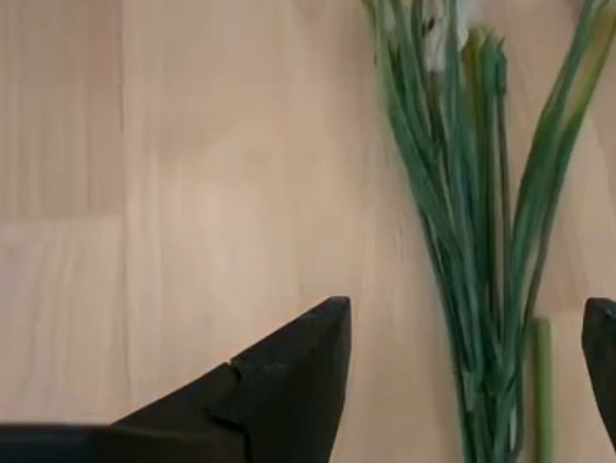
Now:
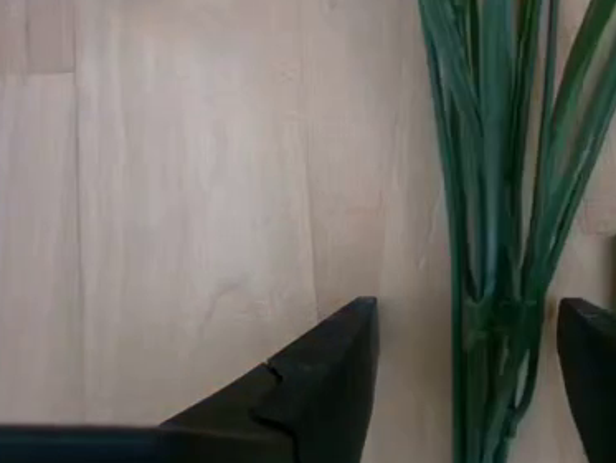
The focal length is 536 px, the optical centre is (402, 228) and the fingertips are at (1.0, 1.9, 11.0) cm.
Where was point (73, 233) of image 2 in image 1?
[122, 333]
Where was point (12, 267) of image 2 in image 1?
[75, 361]
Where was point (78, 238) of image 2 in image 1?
[125, 337]
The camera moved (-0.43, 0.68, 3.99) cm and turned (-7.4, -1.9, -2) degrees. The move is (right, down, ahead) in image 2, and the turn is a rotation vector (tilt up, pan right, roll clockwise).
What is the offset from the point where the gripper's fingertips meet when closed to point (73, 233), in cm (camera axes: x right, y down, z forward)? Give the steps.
In image 1: (122, 333)
Lens distortion: small
Without the rotation = (122, 333) rotated by (7.4, 1.9, 2) degrees = (146, 252)
Shift in x = 146 - 73 = 73 px
Pixels from centre = 146 - 402 = -256 px
Depth = (focal length * move right - pixels from centre * move ahead) / shift = (536 * (-0.43) - (-256) * 3.99) / 73 = (-230.48 - (-1021.44)) / 73 = 790.96 / 73 = 10.8 cm
Right of the camera = (x - centre x) * depth / focal length = (73 - 402) * 10.8 / 536 = -6.6 cm
Down from the camera = (y - centre y) * depth / focal length = (233 - 228) * 10.8 / 536 = 0.1 cm
Offset = (right, down, depth) - fingertips = (-6.6, 0.1, 10.8) - (1.0, 1.9, 11.0) = (-7.6, -1.8, -0.2) cm
Between the fingers? no
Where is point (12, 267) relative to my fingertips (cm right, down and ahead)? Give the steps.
In image 1: (75, 361)
Lens distortion: small
Without the rotation = (75, 361) rotated by (7.4, 1.9, 2) degrees = (103, 277)
Shift in x = 103 - 12 = 91 px
Pixels from centre = 103 - 402 = -299 px
Depth = (focal length * move right - pixels from centre * move ahead) / shift = (536 * (-0.43) - (-299) * 3.99) / 91 = (-230.48 - (-1193.01)) / 91 = 962.53 / 91 = 10.6 cm
Right of the camera ≈ -7.9 cm
Down from the camera ≈ 0.8 cm
Offset = (right, down, depth) - fingertips = (-7.9, 0.8, 10.6) - (1.0, 1.9, 11.0) = (-8.9, -1.1, -0.4) cm
Between the fingers? no
